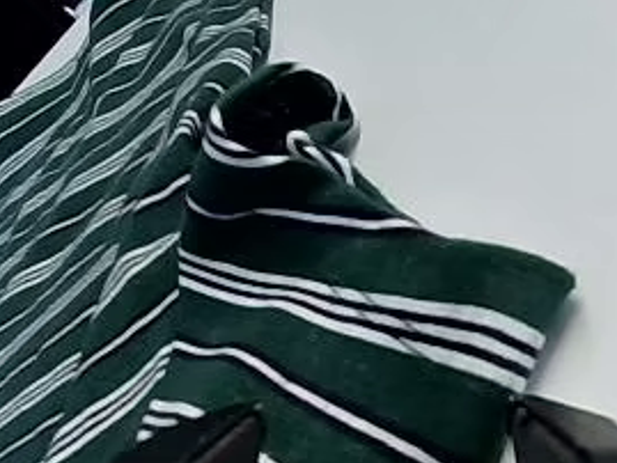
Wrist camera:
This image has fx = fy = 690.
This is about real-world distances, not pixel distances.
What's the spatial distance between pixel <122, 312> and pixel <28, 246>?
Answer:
That's roughly 16.5 centimeters.
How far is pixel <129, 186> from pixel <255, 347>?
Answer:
~16.4 centimeters
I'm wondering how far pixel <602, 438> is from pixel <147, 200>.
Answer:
19.9 centimeters
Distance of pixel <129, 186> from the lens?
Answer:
It's roughly 29.7 centimeters from the lens.
